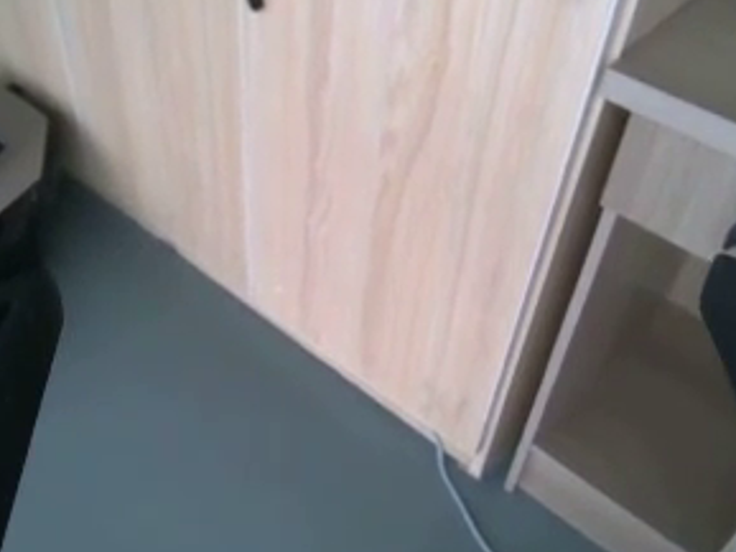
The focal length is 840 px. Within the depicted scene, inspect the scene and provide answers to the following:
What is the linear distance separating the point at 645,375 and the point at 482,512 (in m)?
0.263

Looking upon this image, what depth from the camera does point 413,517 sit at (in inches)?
39.71

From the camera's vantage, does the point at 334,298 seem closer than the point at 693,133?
No

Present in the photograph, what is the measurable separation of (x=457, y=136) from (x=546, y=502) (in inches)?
19.33

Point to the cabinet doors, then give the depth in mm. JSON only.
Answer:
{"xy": [352, 82], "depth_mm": 821}

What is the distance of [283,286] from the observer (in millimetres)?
1071

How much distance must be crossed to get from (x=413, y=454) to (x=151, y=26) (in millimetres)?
609

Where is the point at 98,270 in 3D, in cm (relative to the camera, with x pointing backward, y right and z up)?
(-122.2, -40.4, 0.6)

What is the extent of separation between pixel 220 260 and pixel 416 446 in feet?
1.183

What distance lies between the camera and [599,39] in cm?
65.4

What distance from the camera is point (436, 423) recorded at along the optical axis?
39.94 inches

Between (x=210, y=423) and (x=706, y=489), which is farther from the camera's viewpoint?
(x=210, y=423)

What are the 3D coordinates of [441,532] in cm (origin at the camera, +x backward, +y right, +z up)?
(-100.0, 8.6, -31.0)

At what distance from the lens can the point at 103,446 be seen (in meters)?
1.034

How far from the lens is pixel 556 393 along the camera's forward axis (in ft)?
3.048

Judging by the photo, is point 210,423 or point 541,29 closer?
point 541,29

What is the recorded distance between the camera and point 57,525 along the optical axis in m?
0.961

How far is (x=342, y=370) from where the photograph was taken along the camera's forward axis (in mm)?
1085
